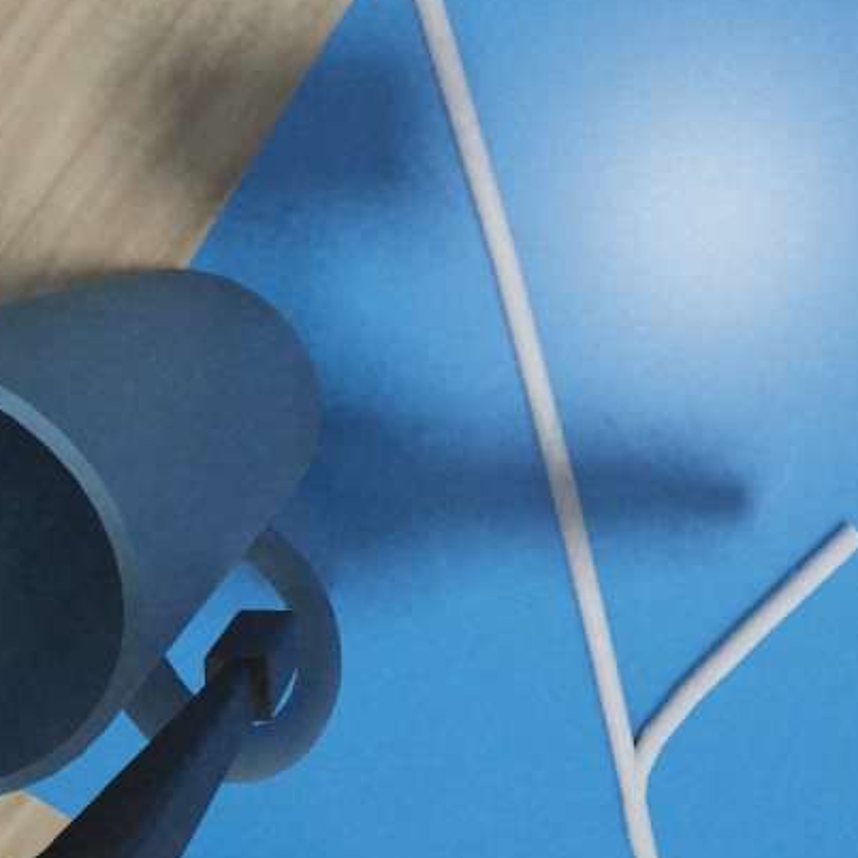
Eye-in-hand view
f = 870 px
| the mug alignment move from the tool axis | Left by 0.126m / up by 0.003m. |
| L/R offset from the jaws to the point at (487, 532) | Left by 0.022m. |
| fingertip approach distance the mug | 0.036m. |
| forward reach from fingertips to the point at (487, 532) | 0.078m. |
